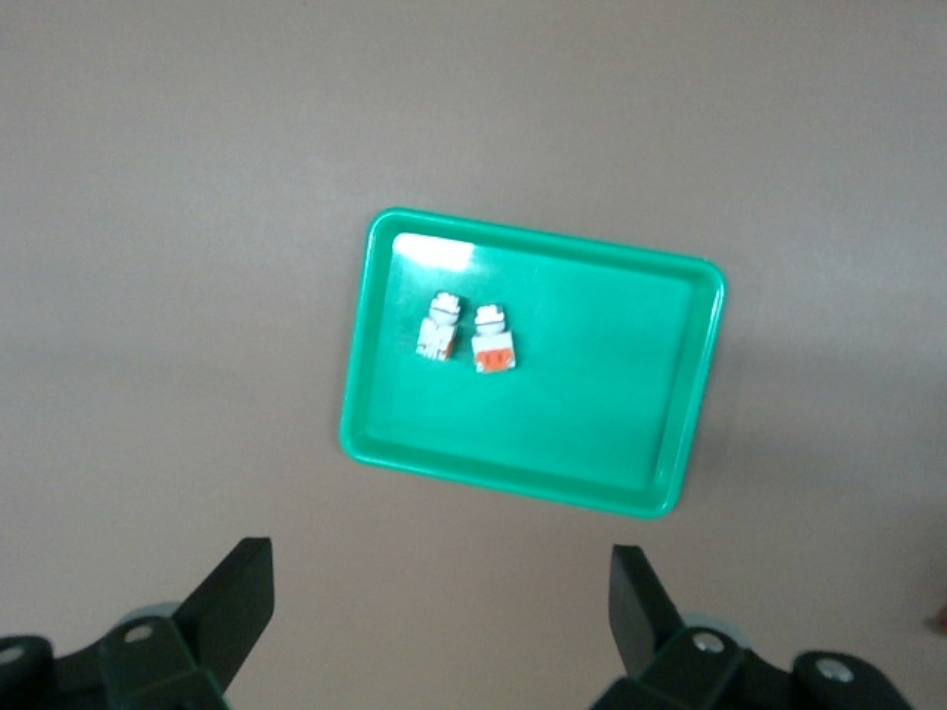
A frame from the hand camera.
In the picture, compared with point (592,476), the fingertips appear lower.
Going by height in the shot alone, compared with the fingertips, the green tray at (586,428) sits higher.
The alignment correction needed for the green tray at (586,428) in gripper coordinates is 11.7 centimetres right and 4.0 centimetres down.
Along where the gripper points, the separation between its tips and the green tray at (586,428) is 40.5 centimetres.
